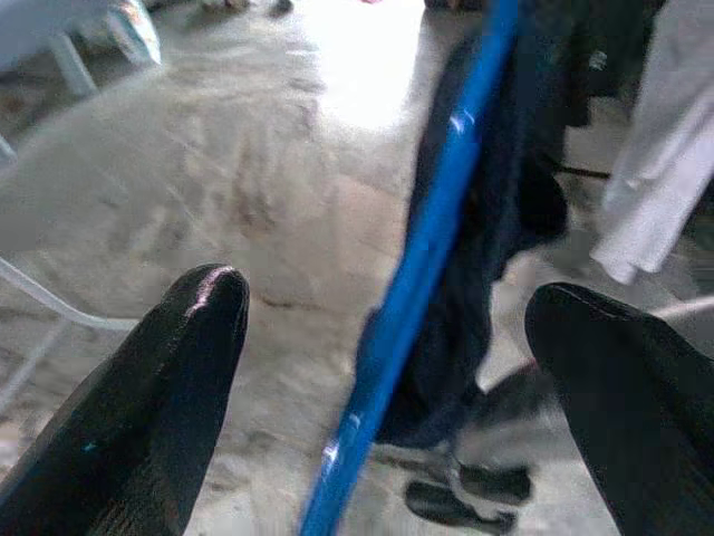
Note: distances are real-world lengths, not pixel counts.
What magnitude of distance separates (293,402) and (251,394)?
0.286ft

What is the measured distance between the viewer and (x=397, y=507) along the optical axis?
78.4cm

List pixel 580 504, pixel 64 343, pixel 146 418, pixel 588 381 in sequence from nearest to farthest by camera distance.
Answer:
1. pixel 146 418
2. pixel 588 381
3. pixel 580 504
4. pixel 64 343

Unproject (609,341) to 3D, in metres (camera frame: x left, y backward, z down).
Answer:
(-0.042, -0.077, 0.013)

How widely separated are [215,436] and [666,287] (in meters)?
1.30

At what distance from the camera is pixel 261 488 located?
80.2 cm

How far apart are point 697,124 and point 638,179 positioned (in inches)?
5.35

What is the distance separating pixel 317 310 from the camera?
104.1cm

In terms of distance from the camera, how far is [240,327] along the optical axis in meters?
0.10

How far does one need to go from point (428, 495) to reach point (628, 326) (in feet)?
2.70

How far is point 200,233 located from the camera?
1.18 m

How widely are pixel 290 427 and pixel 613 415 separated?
34.16 inches

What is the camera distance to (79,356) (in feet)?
3.07

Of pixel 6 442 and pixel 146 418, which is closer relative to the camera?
pixel 146 418

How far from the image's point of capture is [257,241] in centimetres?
117.4

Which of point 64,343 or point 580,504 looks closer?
point 580,504

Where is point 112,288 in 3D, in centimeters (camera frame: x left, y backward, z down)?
(58.5, -105.2, 5.4)

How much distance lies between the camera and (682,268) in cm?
117.6

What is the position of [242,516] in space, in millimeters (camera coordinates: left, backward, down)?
(208, -774, 429)

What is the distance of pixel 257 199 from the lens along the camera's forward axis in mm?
1277

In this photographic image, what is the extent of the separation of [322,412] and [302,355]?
0.13 meters

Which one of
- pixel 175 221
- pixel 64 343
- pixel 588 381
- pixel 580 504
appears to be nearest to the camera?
pixel 588 381
